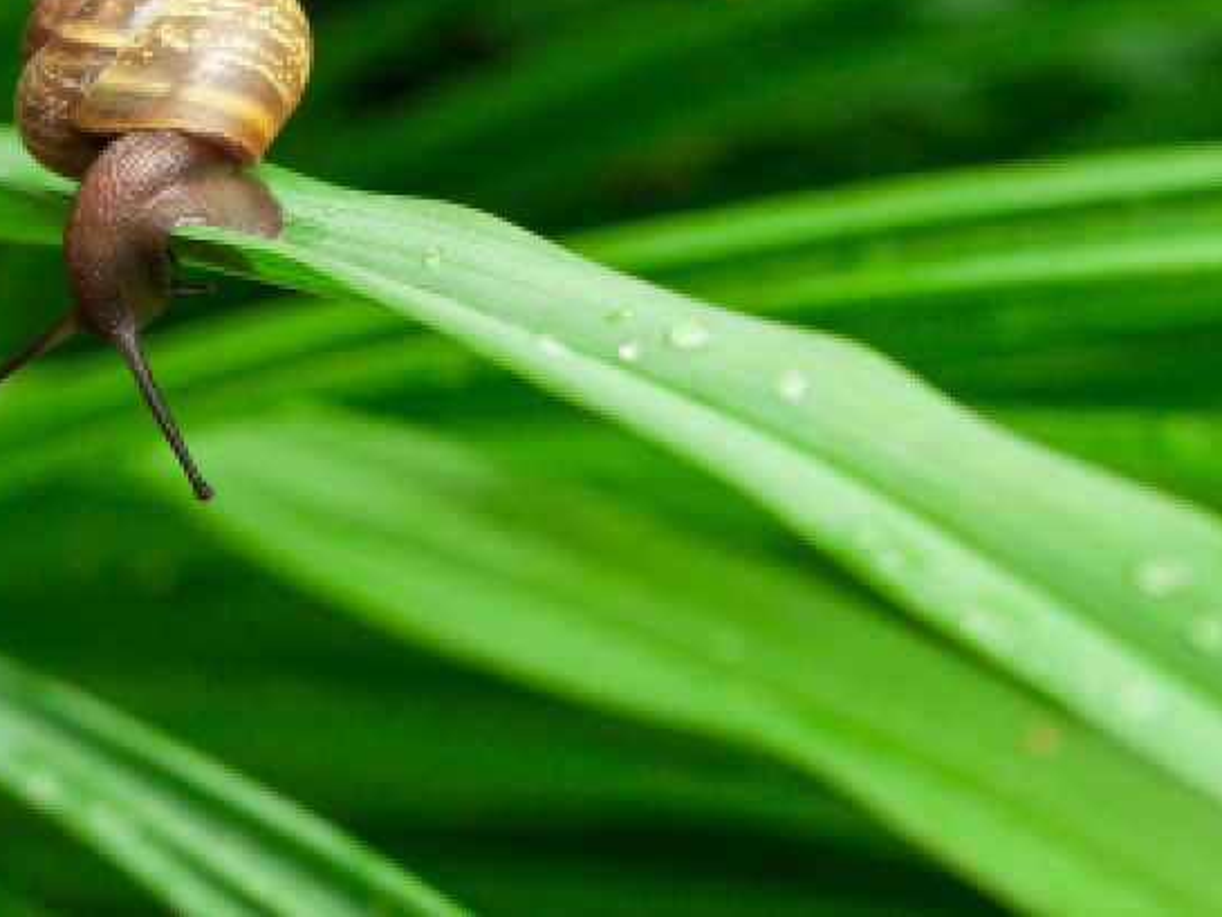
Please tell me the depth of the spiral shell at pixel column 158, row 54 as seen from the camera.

about 0.14 metres

